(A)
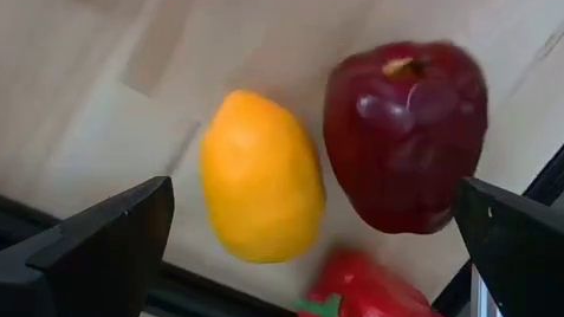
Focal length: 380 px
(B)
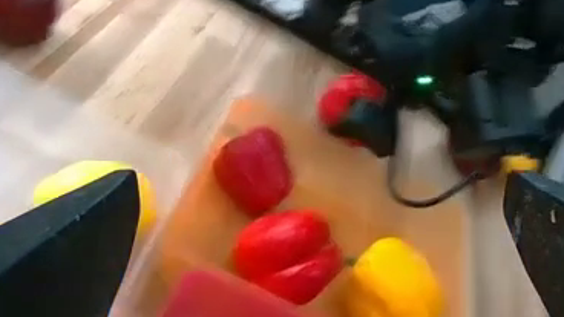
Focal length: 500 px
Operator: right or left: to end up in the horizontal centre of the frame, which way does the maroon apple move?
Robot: Right
